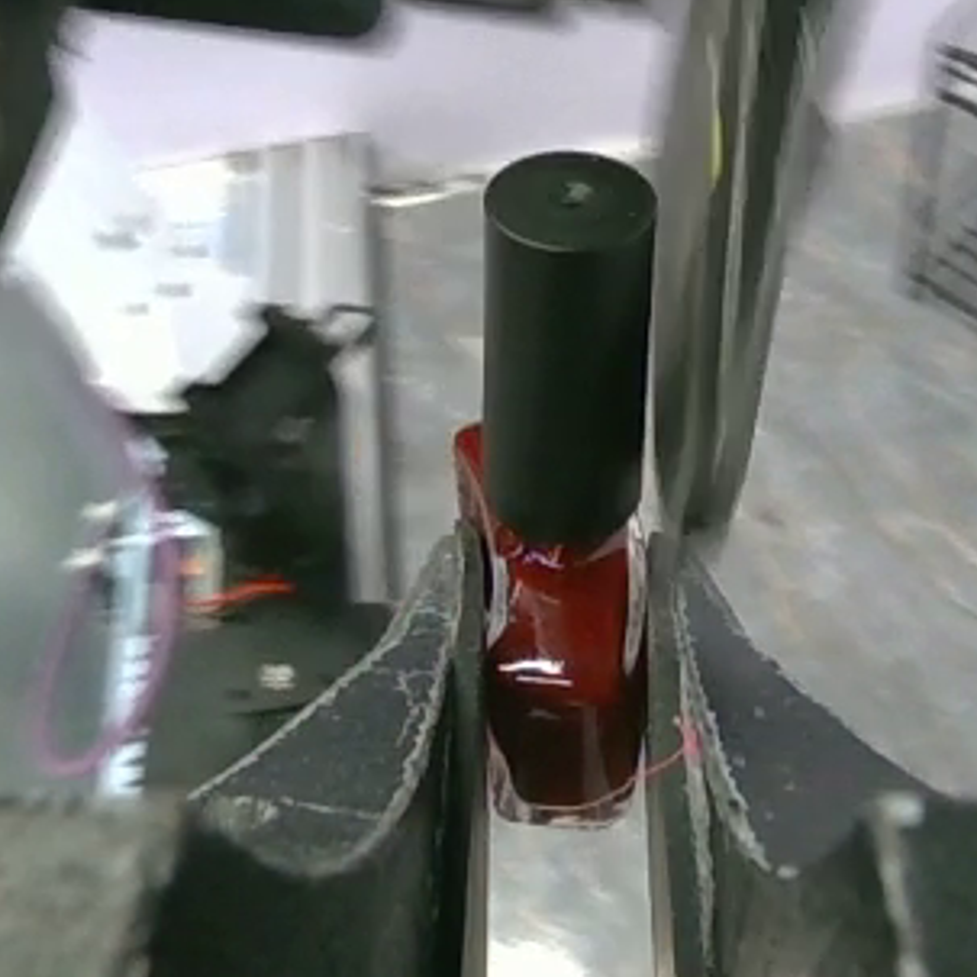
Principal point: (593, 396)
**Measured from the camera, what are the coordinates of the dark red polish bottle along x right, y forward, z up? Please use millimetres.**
[-4, 114, -5]

